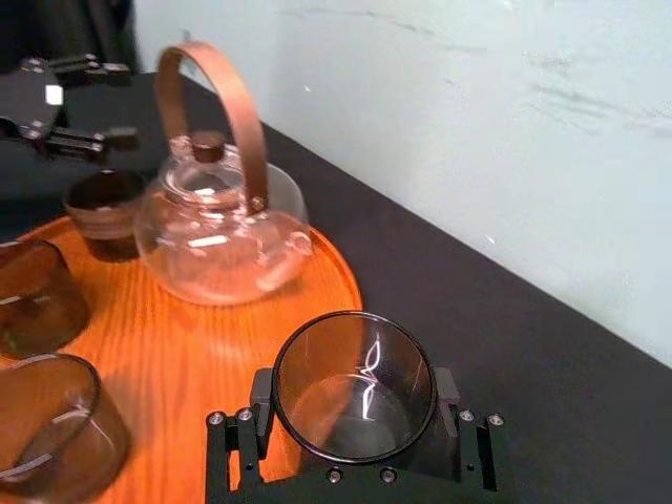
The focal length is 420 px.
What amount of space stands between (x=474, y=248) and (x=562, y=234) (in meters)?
0.093

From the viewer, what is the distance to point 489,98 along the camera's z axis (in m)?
0.340

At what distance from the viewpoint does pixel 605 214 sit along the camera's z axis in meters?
0.308

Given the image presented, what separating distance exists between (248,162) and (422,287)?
0.192 metres

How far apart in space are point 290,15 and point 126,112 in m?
0.318

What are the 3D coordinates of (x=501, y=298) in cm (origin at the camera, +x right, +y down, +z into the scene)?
(14.3, 3.6, 36.3)

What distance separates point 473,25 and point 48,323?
391 millimetres

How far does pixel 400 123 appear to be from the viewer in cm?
42.8

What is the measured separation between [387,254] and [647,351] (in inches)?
8.89

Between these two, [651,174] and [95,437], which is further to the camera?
[651,174]

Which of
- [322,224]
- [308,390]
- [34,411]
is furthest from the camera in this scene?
[322,224]

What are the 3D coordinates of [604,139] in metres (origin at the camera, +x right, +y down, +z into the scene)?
(0.186, -0.084, 0.287)

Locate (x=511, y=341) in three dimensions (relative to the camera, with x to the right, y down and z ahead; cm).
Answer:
(13.8, 6.6, 32.8)

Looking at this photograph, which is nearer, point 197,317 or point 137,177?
point 197,317

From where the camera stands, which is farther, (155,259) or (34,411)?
(155,259)

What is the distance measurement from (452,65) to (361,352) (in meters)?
0.276

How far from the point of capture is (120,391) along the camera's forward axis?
0.282 metres

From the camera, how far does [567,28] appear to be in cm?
27.7

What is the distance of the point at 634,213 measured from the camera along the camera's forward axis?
0.291 metres

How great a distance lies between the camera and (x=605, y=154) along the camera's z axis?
290 mm

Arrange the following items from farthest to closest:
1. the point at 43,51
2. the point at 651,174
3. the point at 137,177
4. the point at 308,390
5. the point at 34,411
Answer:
the point at 43,51, the point at 137,177, the point at 651,174, the point at 34,411, the point at 308,390

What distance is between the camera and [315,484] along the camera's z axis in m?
0.120

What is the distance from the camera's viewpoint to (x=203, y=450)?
0.253 metres
